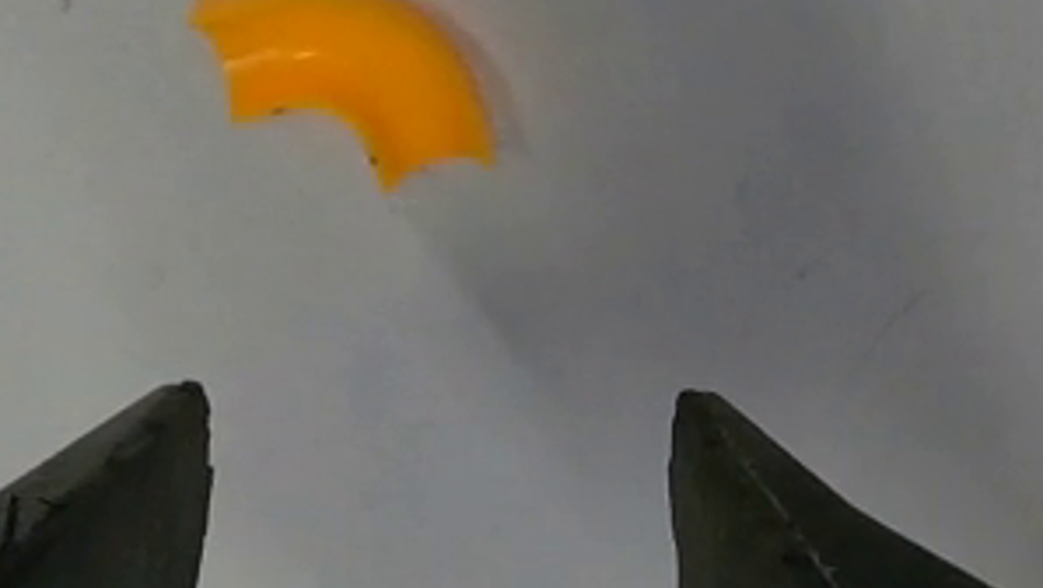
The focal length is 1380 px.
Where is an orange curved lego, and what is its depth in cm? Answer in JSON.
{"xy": [351, 47], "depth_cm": 18.0}
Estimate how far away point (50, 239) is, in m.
0.203
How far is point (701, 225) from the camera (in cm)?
20.1
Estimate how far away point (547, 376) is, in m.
0.217
